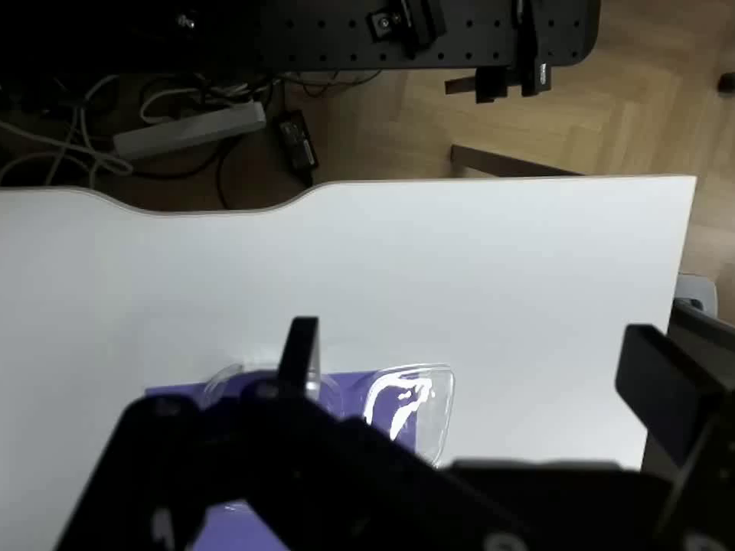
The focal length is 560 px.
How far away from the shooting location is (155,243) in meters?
0.594

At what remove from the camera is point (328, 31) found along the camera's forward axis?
21.16 inches

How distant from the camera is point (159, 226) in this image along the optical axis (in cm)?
58.9

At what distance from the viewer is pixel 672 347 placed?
140 mm

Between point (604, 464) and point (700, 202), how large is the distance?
44.84 inches

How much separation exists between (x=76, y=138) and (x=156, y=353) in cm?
76.2

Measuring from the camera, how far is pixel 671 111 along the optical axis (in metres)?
1.542

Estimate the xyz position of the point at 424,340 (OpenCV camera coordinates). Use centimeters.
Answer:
(7.1, 8.2, 70.3)

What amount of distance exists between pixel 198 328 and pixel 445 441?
36.1cm

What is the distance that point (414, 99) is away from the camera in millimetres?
1373

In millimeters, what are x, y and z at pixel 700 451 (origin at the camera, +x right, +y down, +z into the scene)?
(54, 29, 92)

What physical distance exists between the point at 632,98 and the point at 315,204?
1.235 meters

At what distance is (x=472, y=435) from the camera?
2.513 feet

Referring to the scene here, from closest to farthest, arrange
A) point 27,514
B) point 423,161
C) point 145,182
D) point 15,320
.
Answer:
point 15,320 → point 27,514 → point 145,182 → point 423,161

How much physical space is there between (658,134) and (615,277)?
40.21 inches

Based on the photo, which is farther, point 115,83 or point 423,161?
point 423,161

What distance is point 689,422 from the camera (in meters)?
0.127

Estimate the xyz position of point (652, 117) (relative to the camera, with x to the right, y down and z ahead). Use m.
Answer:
(0.777, -0.431, 1.535)

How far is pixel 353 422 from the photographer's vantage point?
9.9cm

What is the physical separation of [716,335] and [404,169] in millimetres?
783

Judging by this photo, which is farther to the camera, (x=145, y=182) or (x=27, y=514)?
(x=145, y=182)

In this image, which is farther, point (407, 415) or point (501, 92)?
point (407, 415)

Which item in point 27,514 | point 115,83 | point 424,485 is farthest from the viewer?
point 115,83
